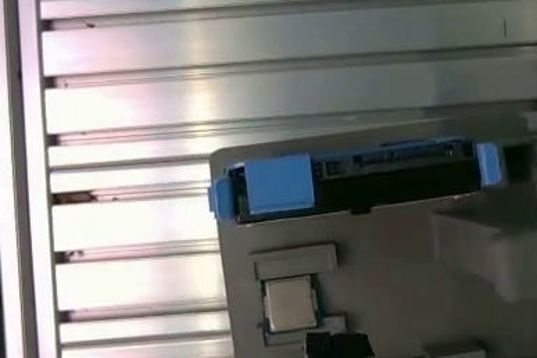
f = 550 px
Prompt: Exceeds 2 cm in width: the chip at column 290, row 303?
A. Yes B. No
Response: A

Prompt: depth of the chip at column 290, row 303
A. 23 cm B. 56 cm C. 89 cm D. 36 cm
Response: D

